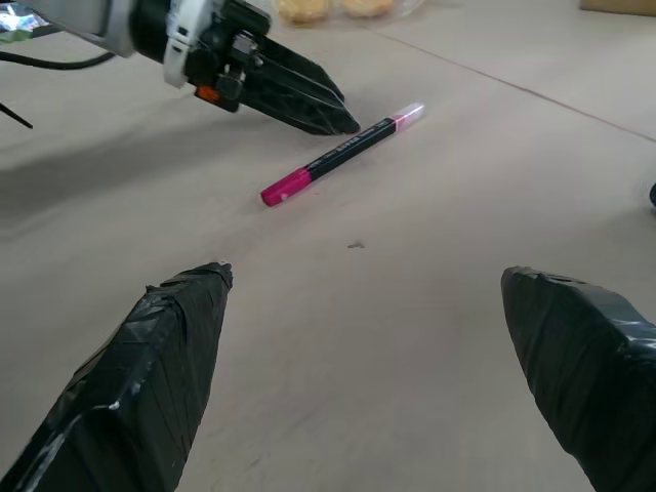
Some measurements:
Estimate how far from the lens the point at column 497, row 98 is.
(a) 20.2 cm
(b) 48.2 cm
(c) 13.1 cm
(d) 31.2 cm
(d)
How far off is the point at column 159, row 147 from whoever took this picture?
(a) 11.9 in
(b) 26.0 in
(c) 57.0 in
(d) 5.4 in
(a)
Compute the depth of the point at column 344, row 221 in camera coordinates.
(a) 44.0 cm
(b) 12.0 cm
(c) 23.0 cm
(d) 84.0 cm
(c)
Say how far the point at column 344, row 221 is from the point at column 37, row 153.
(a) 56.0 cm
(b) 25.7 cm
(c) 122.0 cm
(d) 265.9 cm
(b)
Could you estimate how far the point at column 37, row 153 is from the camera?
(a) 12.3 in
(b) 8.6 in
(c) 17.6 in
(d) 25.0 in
(a)
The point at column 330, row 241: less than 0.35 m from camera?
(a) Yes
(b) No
(a)
